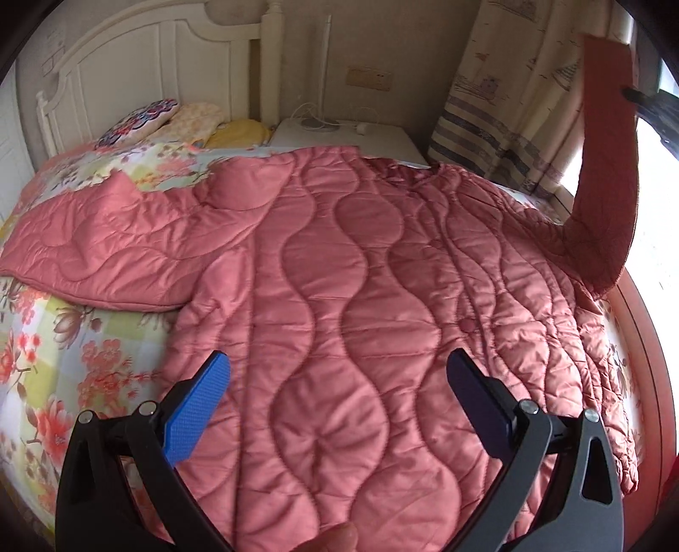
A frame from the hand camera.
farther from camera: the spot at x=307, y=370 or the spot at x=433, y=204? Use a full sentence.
Comparing the spot at x=433, y=204 and the spot at x=307, y=370, the more distant object is the spot at x=433, y=204.
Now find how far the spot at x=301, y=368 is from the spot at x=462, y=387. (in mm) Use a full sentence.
The real-world distance between the spot at x=462, y=387 and the spot at x=301, y=368 is approximately 118 mm.
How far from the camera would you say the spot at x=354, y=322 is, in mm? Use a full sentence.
The picture puts the spot at x=354, y=322 at a depth of 207 mm.
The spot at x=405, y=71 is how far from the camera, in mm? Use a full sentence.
The z-distance from the camera to the spot at x=405, y=71 is 807 mm.
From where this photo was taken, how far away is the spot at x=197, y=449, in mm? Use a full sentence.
The distance between the lens and the spot at x=197, y=449 is 128 mm.
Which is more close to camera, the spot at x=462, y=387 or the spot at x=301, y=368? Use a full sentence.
Looking at the spot at x=462, y=387 and the spot at x=301, y=368, the camera sits closer to the spot at x=462, y=387.
